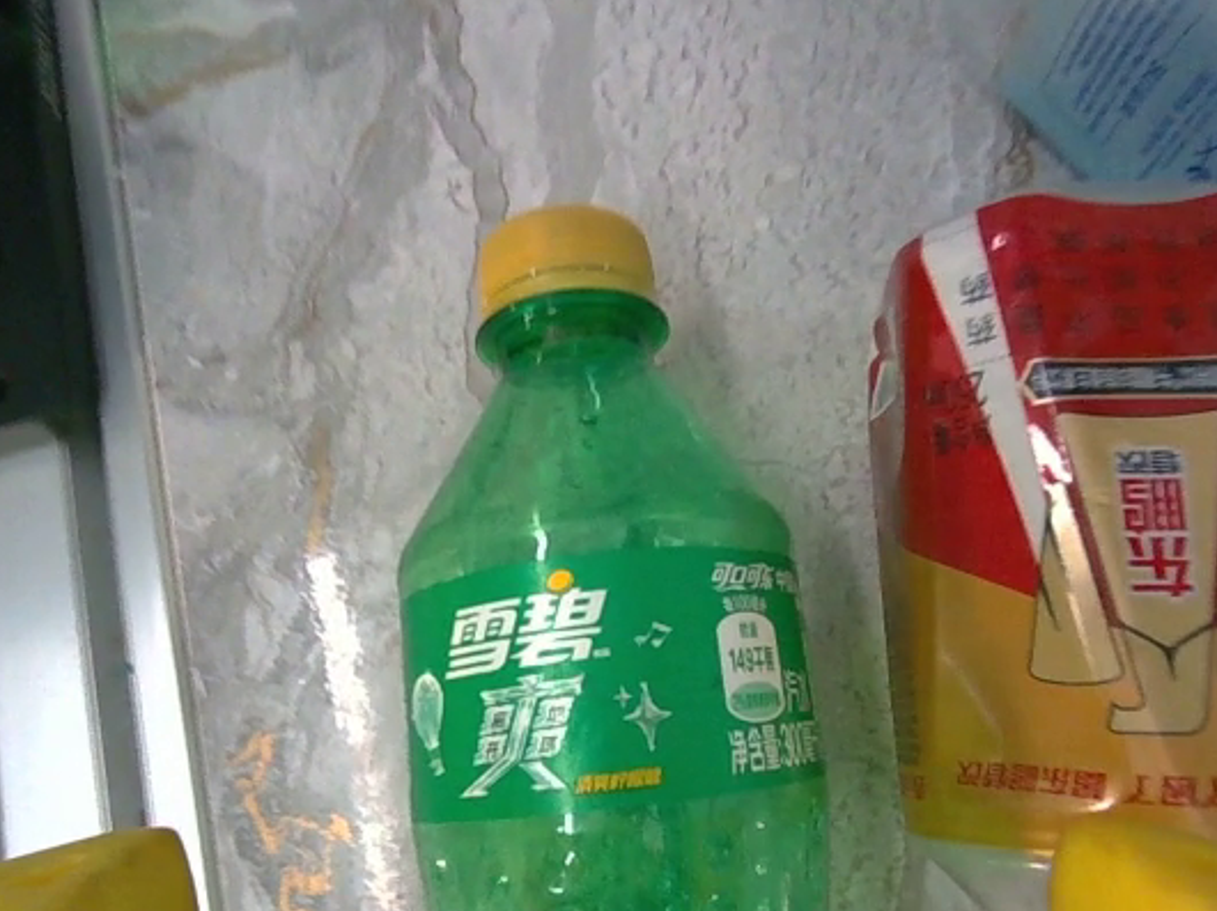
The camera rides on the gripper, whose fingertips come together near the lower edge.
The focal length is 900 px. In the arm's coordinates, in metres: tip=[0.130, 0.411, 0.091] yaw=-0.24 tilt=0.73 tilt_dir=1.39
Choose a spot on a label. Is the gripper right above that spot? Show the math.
Label: pixel (618, 678)
Spot straight below the gripper: (630, 859)
Error right in the picture ≈ -0.001 m
Error up in the picture ≈ 0.021 m
Picture right, in the arm's axes = (cos(yaw), sin(yaw)) = (cos(-0.24), sin(-0.24)) = (0.971, -0.238)
Picture up, in the arm's axes = (-sin(yaw), cos(yaw)) = (0.238, 0.971)
Move = error right × picture right + error up × picture up = -0.001 × (0.971, -0.238) + 0.021 × (0.238, 0.971) = (0.004, 0.021) m
Target = tip + move = (0.130, 0.411) + (0.004, 0.021) = (0.134, 0.432) m
Distance to move = √(0.004² + 0.021²) = 0.021 m
Lined up (within 0.02 m)? 0.021 ≥ 0.02, so no
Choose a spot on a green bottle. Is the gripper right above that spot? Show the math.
Green bottle: pixel (618, 774)
Spot straight below the gripper: (630, 859)
Error right in the picture ≈ -0.001 m
Error up in the picture ≈ 0.010 m
Picture right, in the arm's axes = (cos(yaw), sin(yaw)) = (cos(-0.24), sin(-0.24)) = (0.971, -0.238)
Picture up, in the arm's axes = (-sin(yaw), cos(yaw)) = (0.238, 0.971)
Move = error right × picture right + error up × picture up = -0.001 × (0.971, -0.238) + 0.010 × (0.238, 0.971) = (0.001, 0.010) m
Target = tip + move = (0.130, 0.411) + (0.001, 0.010) = (0.131, 0.421) m
Distance to move = √(0.001² + 0.010²) = 0.010 m
Lined up (within 0.02 m)? 0.010 < 0.02, so yes
